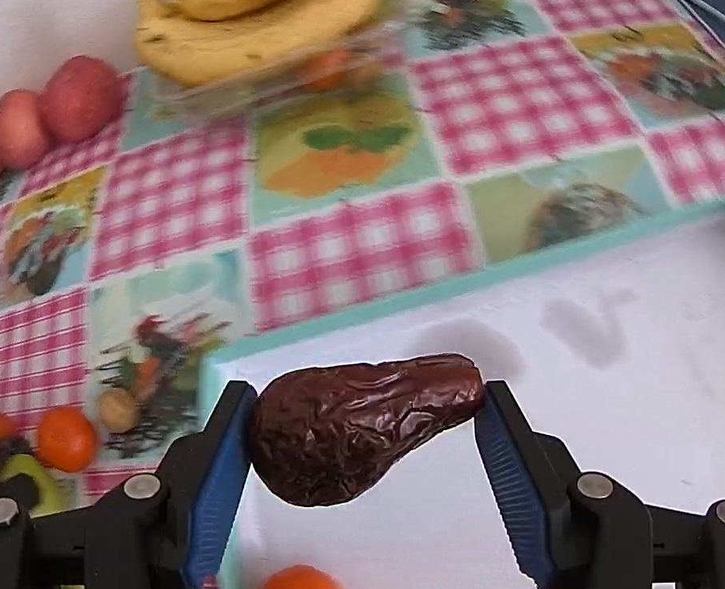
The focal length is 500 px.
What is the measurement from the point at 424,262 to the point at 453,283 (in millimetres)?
39

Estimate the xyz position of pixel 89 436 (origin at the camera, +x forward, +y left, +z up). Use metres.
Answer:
(0.238, 0.152, -0.081)

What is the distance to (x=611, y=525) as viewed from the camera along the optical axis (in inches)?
2.62

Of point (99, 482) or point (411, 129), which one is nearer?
point (99, 482)

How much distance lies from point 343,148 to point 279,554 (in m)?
0.234

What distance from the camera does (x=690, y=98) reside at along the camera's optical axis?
25.4 centimetres

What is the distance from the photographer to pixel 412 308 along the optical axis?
228 mm

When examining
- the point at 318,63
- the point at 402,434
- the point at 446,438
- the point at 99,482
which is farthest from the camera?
the point at 318,63

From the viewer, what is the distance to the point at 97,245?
313mm

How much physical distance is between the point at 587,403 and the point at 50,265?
0.363m

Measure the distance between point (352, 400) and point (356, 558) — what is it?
13.7 cm

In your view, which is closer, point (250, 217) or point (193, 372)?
point (193, 372)

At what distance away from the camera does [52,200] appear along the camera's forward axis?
35.2 centimetres

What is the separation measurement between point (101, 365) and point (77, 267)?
0.274 feet

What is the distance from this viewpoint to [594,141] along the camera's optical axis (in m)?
0.257

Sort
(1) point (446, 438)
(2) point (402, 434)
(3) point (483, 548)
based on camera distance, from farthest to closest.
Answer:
(1) point (446, 438) > (3) point (483, 548) > (2) point (402, 434)

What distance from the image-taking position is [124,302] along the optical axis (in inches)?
11.31

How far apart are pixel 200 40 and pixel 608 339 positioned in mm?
299

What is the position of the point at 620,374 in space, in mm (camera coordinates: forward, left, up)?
(207, -120, -39)

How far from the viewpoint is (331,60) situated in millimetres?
291

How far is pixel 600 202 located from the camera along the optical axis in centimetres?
24.4

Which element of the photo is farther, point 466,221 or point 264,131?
point 264,131

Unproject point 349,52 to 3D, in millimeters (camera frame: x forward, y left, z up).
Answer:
(286, 8, 153)
